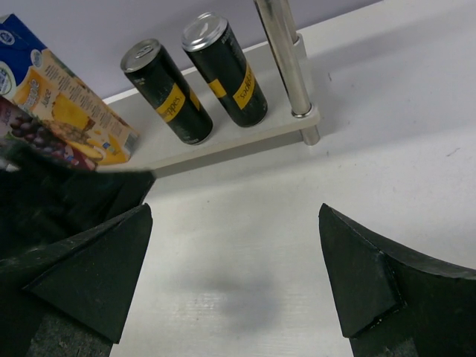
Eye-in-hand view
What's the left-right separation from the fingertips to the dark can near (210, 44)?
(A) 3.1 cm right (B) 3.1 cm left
(B)
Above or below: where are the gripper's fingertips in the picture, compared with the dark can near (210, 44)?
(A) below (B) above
(A)
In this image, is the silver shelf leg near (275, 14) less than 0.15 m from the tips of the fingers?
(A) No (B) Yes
(A)
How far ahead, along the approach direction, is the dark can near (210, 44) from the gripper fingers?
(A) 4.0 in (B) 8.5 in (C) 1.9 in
(B)
